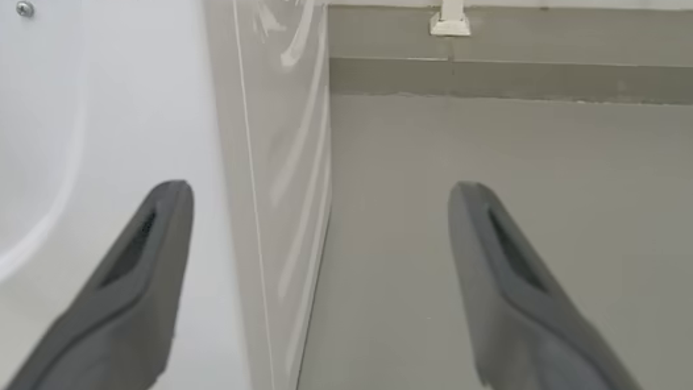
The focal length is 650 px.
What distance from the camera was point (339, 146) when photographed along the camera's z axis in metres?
1.080

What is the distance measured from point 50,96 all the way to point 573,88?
3.340ft

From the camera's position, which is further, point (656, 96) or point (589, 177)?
point (656, 96)

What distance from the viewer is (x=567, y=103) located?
1.195 m

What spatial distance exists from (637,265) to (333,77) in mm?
629

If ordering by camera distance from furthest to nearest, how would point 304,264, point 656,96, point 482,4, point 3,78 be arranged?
point 482,4 > point 656,96 > point 304,264 > point 3,78

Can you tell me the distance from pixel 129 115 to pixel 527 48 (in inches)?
40.13

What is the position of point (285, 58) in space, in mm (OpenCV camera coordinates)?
(-49, -107, 496)

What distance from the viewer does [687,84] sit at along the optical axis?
45.48 inches

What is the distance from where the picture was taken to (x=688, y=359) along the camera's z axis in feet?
2.374

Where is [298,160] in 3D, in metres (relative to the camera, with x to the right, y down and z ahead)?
(-0.047, -0.033, 0.596)

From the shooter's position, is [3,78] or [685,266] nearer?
[3,78]

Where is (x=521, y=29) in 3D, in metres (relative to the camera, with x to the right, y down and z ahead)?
(0.343, -0.330, 1.294)

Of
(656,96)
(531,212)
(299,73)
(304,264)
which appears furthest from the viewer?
(656,96)

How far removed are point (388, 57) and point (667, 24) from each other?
0.570m

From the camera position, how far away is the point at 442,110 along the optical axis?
1.186 metres

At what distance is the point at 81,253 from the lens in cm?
39.7

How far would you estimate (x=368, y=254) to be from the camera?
2.826ft

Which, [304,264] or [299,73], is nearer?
[299,73]

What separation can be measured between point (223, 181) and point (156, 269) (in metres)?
0.274

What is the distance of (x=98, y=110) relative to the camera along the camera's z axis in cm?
33.3

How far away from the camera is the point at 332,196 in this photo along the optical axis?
37.31 inches

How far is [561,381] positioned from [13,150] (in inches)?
15.08
